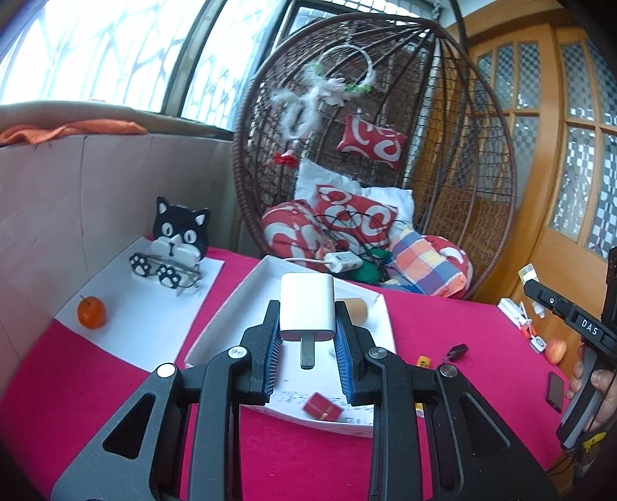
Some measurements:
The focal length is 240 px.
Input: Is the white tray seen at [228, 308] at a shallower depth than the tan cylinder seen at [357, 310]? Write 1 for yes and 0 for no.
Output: 1
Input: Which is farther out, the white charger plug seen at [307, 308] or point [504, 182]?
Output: point [504, 182]
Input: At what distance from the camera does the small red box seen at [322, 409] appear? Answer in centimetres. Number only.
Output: 21.8
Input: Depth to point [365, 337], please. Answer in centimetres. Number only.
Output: 8.8
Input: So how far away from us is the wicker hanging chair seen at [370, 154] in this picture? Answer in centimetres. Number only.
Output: 98.8
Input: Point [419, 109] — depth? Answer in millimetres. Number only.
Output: 858
